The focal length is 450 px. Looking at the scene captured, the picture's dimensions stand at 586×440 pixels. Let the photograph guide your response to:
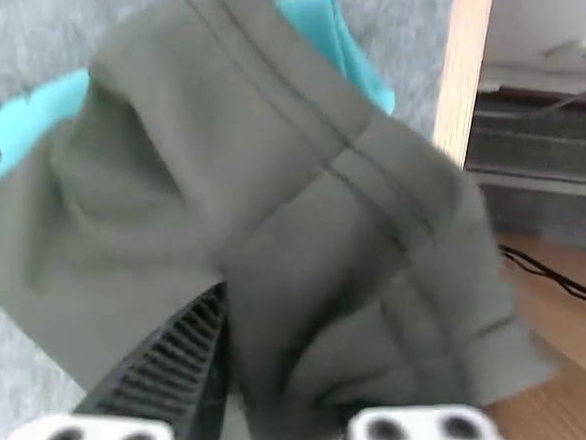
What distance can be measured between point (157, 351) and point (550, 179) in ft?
3.769

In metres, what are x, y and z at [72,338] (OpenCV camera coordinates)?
(-0.073, 0.039, 0.149)

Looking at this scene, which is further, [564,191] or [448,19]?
[564,191]

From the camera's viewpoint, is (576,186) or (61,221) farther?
(576,186)

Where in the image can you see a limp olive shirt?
(301,210)

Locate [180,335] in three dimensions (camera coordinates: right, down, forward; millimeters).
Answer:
(-25, 26, 100)

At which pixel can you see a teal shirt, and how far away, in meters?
[32,115], 0.167 meters

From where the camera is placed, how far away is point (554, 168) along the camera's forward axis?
1047 millimetres

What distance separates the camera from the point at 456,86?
0.191 metres

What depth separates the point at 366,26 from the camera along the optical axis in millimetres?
184

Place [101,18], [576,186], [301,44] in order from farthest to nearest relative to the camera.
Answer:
[576,186] → [101,18] → [301,44]

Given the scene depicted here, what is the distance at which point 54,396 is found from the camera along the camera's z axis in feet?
0.709

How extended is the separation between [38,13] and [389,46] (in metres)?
0.144

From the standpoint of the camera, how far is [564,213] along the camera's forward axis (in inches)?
41.91

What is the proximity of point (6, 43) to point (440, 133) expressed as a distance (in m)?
0.186

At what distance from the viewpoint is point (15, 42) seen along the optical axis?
0.184 meters

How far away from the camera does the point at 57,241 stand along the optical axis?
0.151m

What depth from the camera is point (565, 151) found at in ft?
3.408

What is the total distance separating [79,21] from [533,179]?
1.084 m
